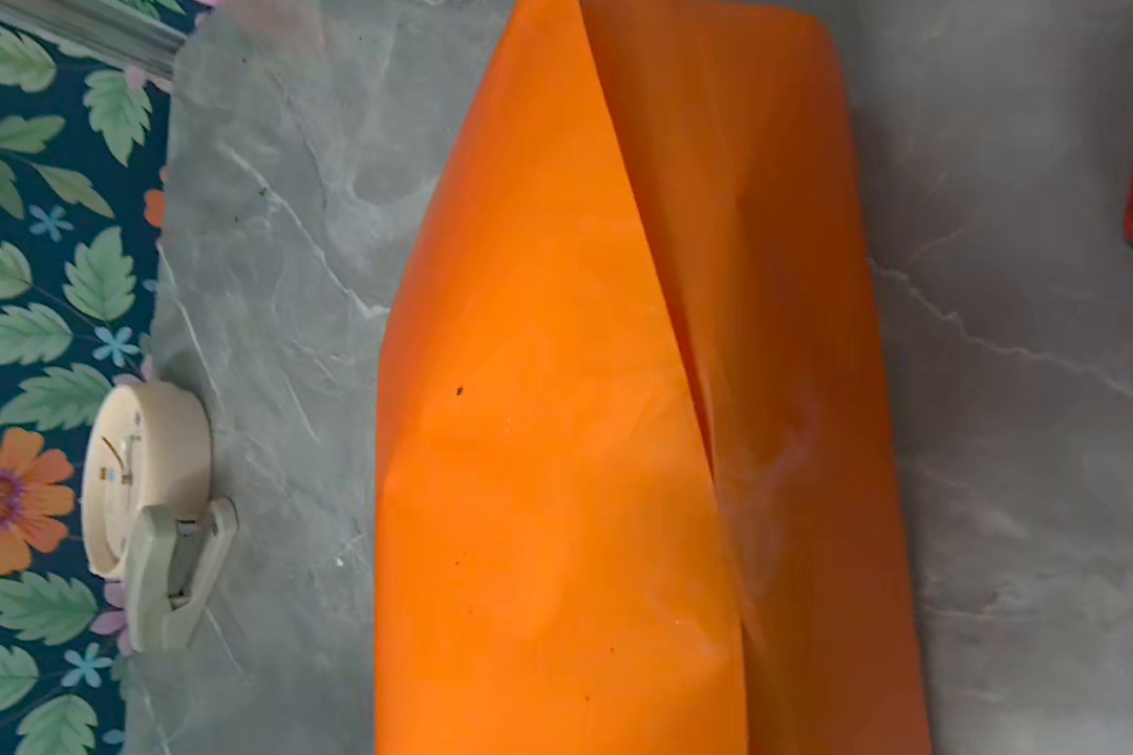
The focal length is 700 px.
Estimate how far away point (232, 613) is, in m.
0.44
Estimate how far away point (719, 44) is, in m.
0.16
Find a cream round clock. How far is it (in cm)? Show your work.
Position in the image: (146, 484)
Opposite edges: (123, 386), (187, 640)
Apparent size = √((187 − 123)² + (640 − 386)²) = 262 px
Real size ≈ 17.3 cm
Depth = focal length × real size / apparent size = 700 × 17.3 / 262 = 46.2 cm
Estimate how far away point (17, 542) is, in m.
0.57
